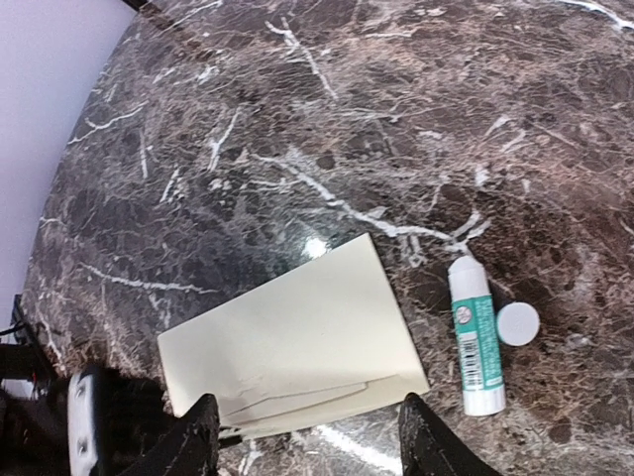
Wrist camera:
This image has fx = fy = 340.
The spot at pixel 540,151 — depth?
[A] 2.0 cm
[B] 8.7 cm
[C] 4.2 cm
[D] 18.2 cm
[D]
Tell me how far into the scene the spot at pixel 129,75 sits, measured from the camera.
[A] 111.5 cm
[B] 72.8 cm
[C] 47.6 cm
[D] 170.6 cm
[C]
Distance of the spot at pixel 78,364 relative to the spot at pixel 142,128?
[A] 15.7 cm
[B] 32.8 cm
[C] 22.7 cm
[B]
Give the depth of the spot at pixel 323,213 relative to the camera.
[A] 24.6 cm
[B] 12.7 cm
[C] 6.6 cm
[A]
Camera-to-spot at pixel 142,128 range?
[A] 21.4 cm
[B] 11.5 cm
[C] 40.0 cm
[C]
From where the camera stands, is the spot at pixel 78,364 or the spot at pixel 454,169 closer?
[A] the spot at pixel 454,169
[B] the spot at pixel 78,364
[A]
